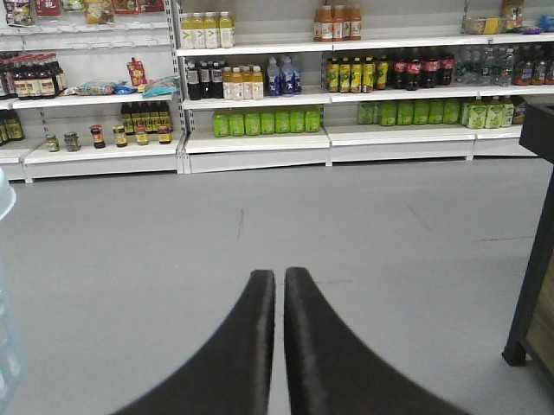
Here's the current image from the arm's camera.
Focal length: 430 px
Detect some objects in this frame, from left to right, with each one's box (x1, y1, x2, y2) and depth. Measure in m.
white shelf: [12, 93, 172, 109], 2.488 m
small glass jar: [46, 134, 60, 152], 2.626 m
small glass jar: [64, 131, 81, 152], 2.610 m
small glass jar: [90, 124, 106, 149], 2.611 m
small glass jar: [113, 125, 127, 148], 2.625 m
small glass jar: [135, 125, 149, 145], 2.664 m
small glass jar: [158, 125, 172, 144], 2.682 m
white shelf: [177, 42, 332, 56], 2.470 m
yellow bottle: [181, 13, 194, 48], 2.397 m
white shelf: [185, 130, 330, 154], 2.687 m
yellow bottle: [192, 13, 206, 49], 2.429 m
yellow bottle: [203, 12, 220, 48], 2.393 m
yellow bottle: [219, 11, 235, 48], 2.394 m
yellow bottle: [232, 67, 244, 101], 2.547 m
yellow bottle: [252, 66, 264, 100], 2.545 m
orange juice bottle: [321, 5, 333, 42], 2.511 m
dark soda bottle: [406, 59, 422, 91], 2.596 m
green bottle: [413, 99, 429, 125], 2.817 m

